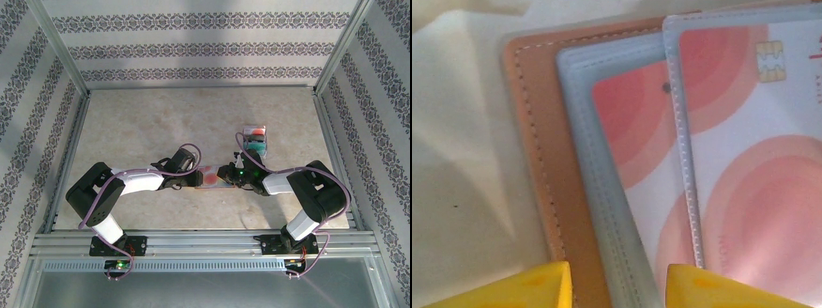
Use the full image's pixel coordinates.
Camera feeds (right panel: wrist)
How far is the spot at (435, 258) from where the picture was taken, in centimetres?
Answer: 8.6 centimetres
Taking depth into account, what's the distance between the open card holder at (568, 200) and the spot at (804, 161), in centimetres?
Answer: 7.0 centimetres
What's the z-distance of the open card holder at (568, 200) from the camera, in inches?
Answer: 3.8 inches
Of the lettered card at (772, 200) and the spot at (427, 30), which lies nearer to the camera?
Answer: The spot at (427, 30)
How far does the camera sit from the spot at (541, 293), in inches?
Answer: 2.9 inches
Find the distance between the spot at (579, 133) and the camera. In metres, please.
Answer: 0.093 metres
